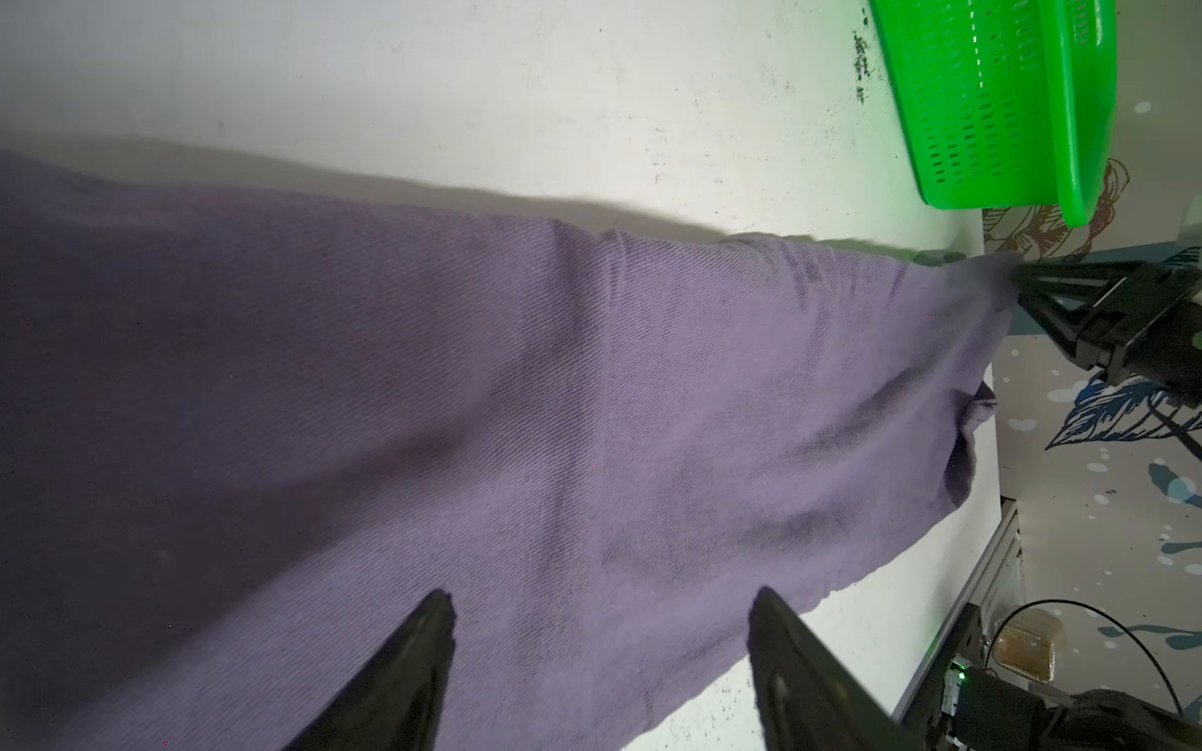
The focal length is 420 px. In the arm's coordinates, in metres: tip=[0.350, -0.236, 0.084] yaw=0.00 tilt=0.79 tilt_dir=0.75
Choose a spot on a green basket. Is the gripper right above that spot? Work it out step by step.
Green basket: at (1003, 71)
Spot straight below the gripper: (502, 538)
Offset right in the image ≈ 0.331 m
Offset up in the image ≈ 0.246 m
Image right, in the arm's axes = (cos(yaw), sin(yaw)) = (cos(0.00), sin(0.00)) = (1.000, 0.000)
Image up, in the arm's axes = (-sin(yaw), cos(yaw)) = (0.000, 1.000)
Move = offset right * image right + offset up * image up = 0.331 * (1.000, 0.000) + 0.246 * (0.000, 1.000) = (0.331, 0.246) m
New position = tip + move = (0.350, -0.236) + (0.331, 0.246) = (0.681, 0.010) m
Length of the move = sqrt(0.331^2 + 0.246^2) = 0.412 m
Lined up (within 0.02 m)? 0.412 >= 0.02, so no
